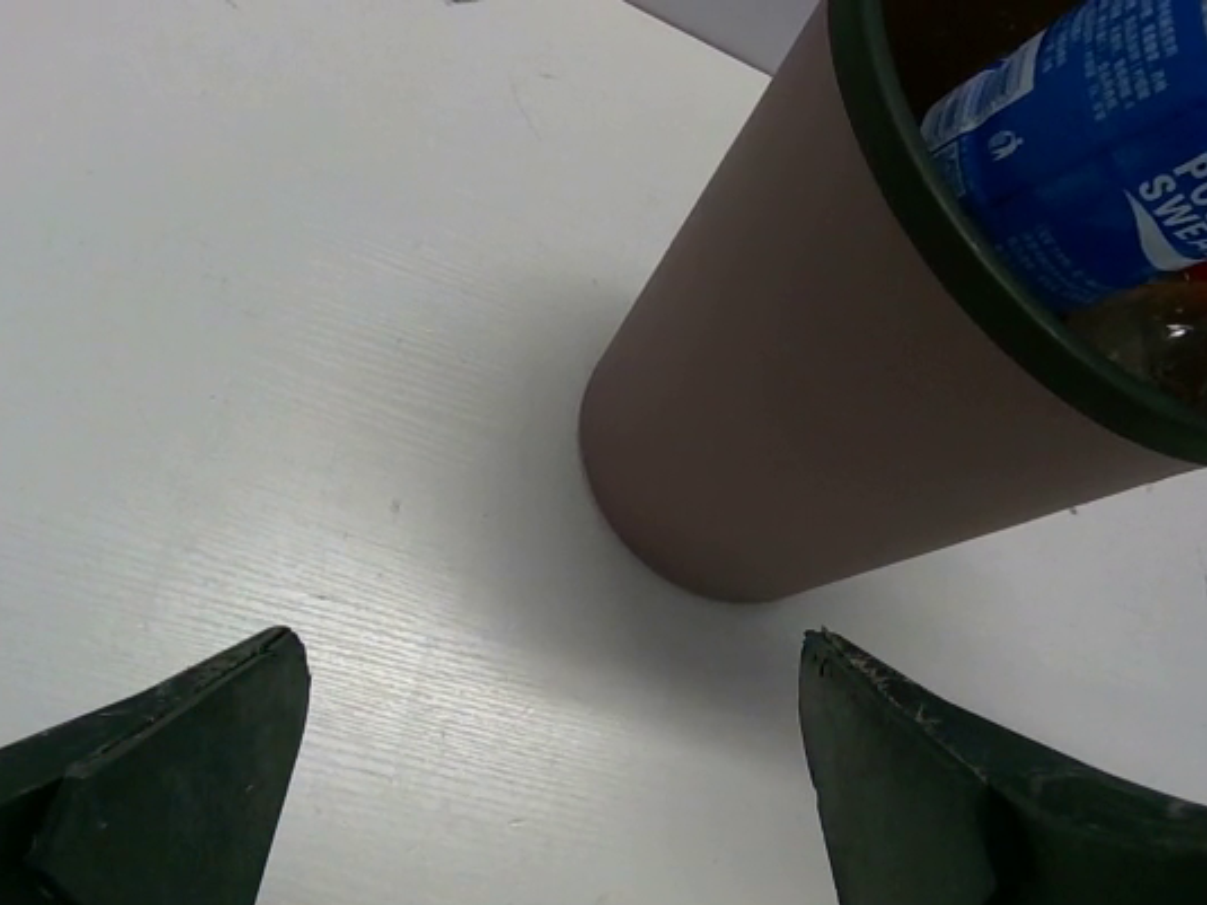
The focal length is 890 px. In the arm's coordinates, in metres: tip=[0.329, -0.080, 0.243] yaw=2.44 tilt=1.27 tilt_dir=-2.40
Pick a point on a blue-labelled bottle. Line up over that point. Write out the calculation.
Blue-labelled bottle: pixel (1142, 141)
Going straight down, the gripper lands at: (353, 780)
Error right in the picture ~ 0.107 m
Error up in the picture ~ 0.103 m
Picture right, in the arm's axes = (cos(yaw), sin(yaw)) = (cos(2.44), sin(2.44)) = (-0.764, 0.645)
Picture up, in the arm's axes = (-sin(yaw), cos(yaw)) = (-0.645, -0.764)
Move = error right * picture right + error up * picture up = 0.107 * (-0.764, 0.645) + 0.103 * (-0.645, -0.764) = (-0.148, -0.010) m
Goal = tip + move = (0.329, -0.080) + (-0.148, -0.010) = (0.181, -0.090) m
Length of the move = sqrt((-0.148)**2 + (-0.010)**2) = 0.148 m
Lined up to begin with (within 0.02 m)? 0.148 >= 0.02, so no
